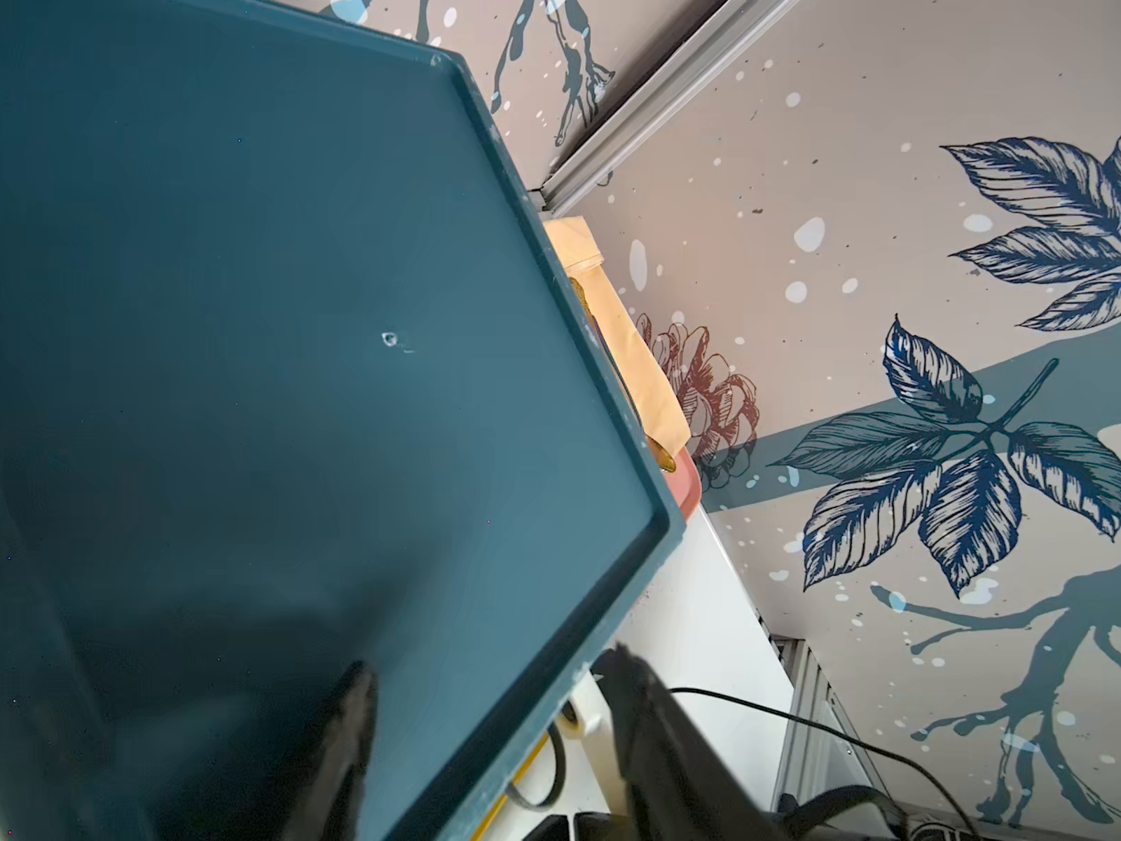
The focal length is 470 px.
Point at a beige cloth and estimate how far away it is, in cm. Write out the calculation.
Pixel: (569, 232)
Edges: (563, 218), (679, 451)
Size in pixels = √((679 - 563)² + (451 - 218)²) = 260 px
True size ≈ 32.0 cm
Depth = focal length × true size / size in pixels = 470 × 32.0 / 260 = 57.8 cm
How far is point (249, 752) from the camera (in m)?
0.081
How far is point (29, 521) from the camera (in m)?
0.073
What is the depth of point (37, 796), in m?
0.065
